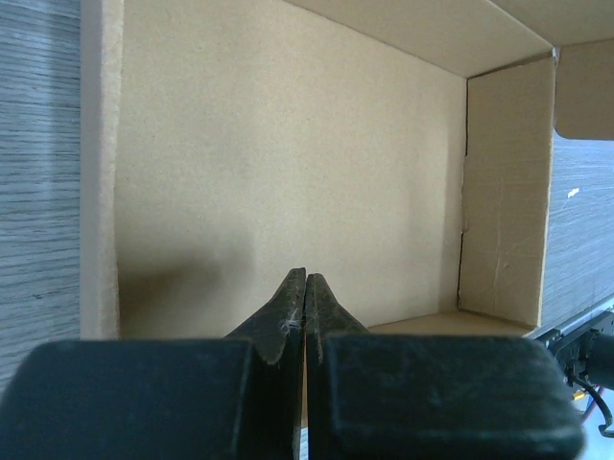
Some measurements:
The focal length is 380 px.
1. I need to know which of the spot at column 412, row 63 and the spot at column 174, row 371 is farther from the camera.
the spot at column 412, row 63
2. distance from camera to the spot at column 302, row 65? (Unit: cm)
19.4 cm
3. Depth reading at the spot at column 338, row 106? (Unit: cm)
21.1 cm
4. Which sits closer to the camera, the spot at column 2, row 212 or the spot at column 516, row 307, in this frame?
the spot at column 2, row 212
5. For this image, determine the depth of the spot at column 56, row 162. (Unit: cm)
13.7 cm
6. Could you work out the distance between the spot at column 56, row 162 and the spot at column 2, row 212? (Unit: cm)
2.4 cm
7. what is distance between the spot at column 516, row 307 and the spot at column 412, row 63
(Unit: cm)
18.8 cm
